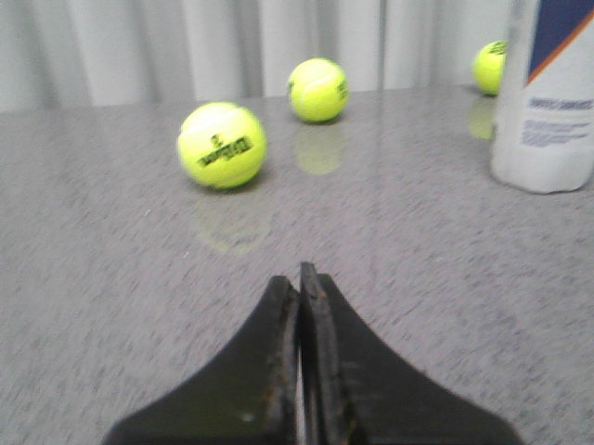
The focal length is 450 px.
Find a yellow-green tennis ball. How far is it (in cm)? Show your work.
Position in the image: (221, 141)
Edges: (177, 145), (265, 145)
Apparent size = 265 − 177 = 88 px
Physical size ≈ 7.1 cm
Depth = focal length × physical size / apparent size = 450 × 7.1 / 88 = 36.3 cm
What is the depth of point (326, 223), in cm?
33.0
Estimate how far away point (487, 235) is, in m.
0.301
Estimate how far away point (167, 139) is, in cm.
51.7
